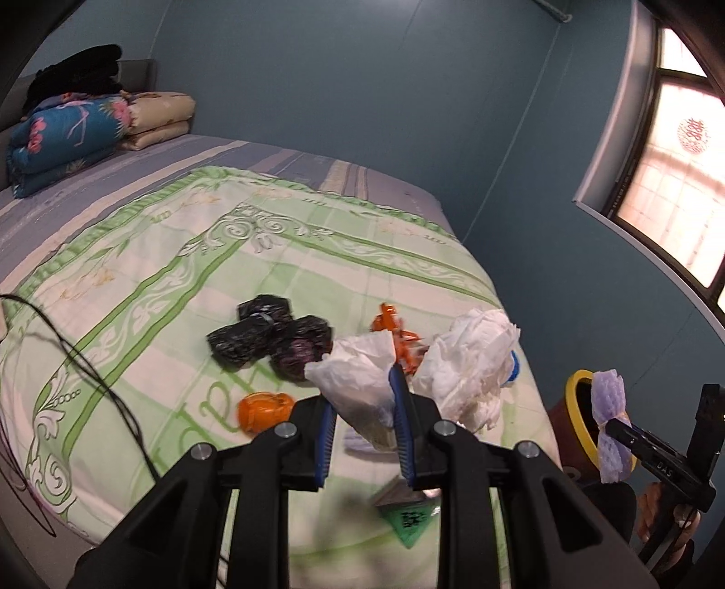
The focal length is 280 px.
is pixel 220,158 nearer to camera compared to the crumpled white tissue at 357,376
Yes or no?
No.

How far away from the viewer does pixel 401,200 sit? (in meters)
1.170 m.

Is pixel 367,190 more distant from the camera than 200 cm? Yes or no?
No.

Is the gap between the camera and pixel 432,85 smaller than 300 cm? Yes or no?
Yes.

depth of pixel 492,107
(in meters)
1.231 m.

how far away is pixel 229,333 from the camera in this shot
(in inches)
11.6 in.

